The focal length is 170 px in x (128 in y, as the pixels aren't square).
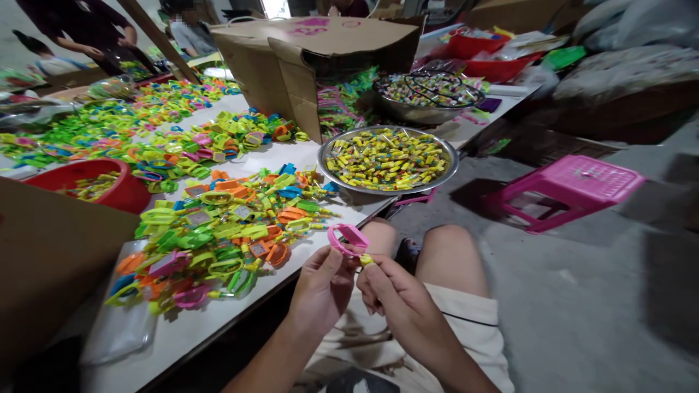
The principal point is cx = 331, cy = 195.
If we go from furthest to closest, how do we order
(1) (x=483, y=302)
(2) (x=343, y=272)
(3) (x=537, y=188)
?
(3) (x=537, y=188)
(1) (x=483, y=302)
(2) (x=343, y=272)

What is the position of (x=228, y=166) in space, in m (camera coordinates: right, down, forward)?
(-0.372, -0.141, 0.618)

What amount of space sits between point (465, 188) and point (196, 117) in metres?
1.710

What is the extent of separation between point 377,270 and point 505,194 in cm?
106.3

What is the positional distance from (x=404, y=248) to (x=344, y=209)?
2.075 ft

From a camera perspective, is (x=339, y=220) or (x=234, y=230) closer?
(x=234, y=230)

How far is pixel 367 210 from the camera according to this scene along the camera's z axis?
1.430ft

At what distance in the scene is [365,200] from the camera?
0.453 meters

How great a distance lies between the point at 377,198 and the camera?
454 millimetres

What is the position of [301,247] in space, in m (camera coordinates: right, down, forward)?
(-0.065, 0.155, 0.387)

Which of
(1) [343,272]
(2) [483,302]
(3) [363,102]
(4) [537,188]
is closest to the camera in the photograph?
(1) [343,272]

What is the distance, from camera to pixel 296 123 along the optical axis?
66.6cm

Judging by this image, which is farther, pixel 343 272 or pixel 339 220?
pixel 339 220

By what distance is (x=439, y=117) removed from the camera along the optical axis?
57.7 centimetres

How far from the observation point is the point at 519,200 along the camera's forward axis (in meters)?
1.055

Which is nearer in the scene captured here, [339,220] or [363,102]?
[339,220]

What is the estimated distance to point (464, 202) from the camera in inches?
41.70

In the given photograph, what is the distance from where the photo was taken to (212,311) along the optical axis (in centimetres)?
32.5

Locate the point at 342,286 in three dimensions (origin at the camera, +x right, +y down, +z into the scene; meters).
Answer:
(0.017, 0.168, 0.239)

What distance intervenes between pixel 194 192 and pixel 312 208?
0.300 m

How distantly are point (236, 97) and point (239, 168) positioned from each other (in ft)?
2.980

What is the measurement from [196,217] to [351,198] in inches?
13.76

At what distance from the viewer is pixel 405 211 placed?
1.021 m
